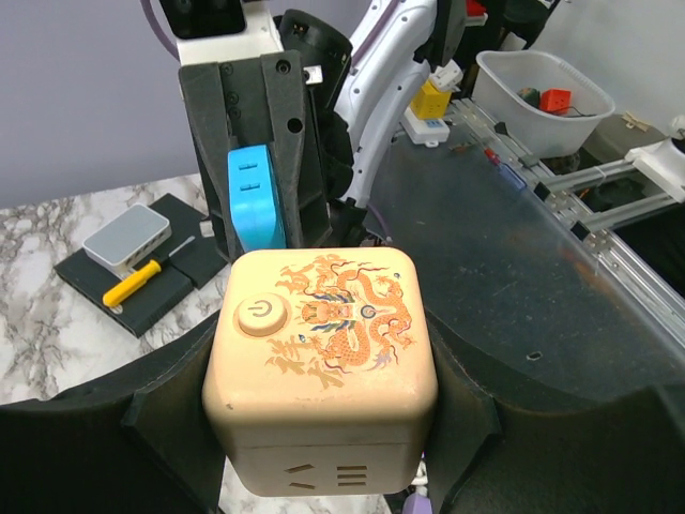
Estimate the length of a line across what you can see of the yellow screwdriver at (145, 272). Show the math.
True span ≈ 15.1 cm
Edges: (105, 304), (191, 236)
Apparent span = √((191 − 105)² + (304 − 236)²) = 110 px
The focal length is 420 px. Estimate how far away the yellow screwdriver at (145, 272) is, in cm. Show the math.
Depth = focal length × true span / apparent span = 420 × 15.1 / 110 = 57.7 cm
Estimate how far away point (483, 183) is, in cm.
83.9
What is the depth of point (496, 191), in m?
0.83
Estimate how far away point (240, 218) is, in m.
0.15
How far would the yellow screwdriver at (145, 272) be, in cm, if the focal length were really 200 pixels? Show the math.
Depth = focal length × true span / apparent span = 200 × 15.1 / 110 = 27.5 cm
